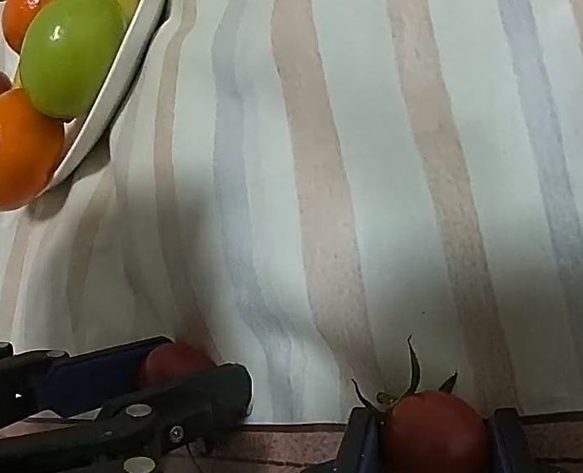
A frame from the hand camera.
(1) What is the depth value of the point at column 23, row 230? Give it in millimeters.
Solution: Roughly 267mm from the viewpoint.
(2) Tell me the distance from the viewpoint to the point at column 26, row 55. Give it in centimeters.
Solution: The point at column 26, row 55 sits about 21.0cm away.
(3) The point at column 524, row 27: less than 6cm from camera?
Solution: no
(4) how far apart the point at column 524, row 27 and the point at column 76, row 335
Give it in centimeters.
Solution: Around 19.8cm, point to point.
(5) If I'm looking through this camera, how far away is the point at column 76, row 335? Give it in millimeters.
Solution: Estimated at 204mm.
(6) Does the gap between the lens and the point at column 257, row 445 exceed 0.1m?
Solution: yes
